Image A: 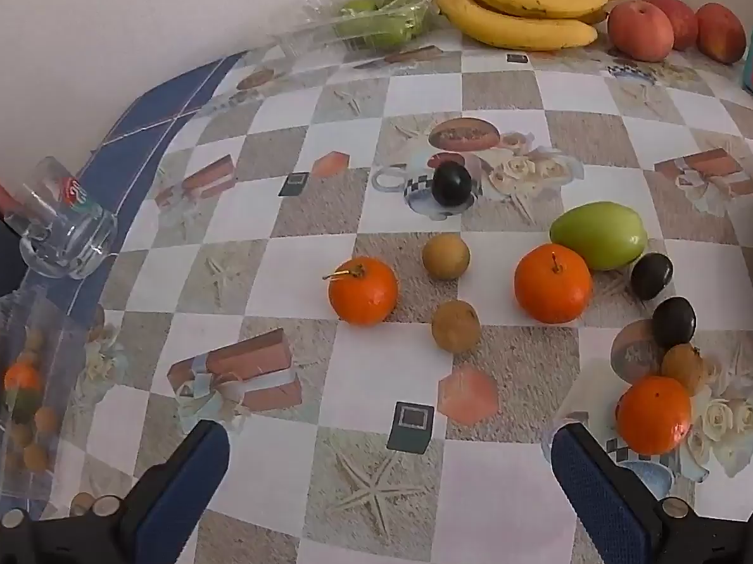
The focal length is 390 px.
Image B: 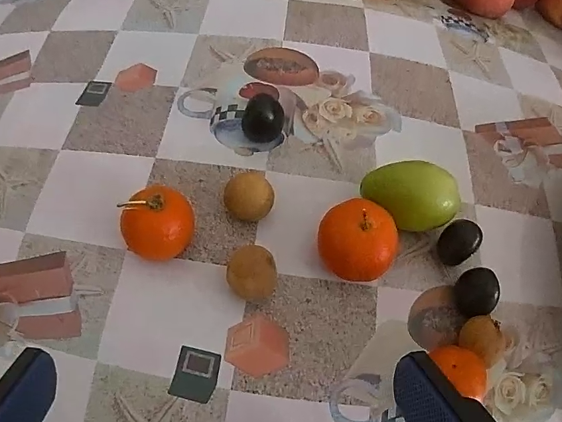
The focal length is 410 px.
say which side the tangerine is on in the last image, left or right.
left
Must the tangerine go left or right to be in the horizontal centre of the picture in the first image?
left
